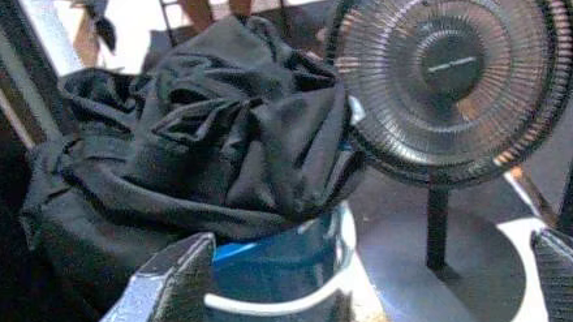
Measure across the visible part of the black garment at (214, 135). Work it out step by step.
True size ≈ 32.5 cm
Edges: (22, 221), (337, 81)
Apparent size = √((337 − 22)² + (221 − 81)²) = 345 px
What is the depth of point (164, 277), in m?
0.09
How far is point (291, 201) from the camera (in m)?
0.41
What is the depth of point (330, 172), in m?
0.44
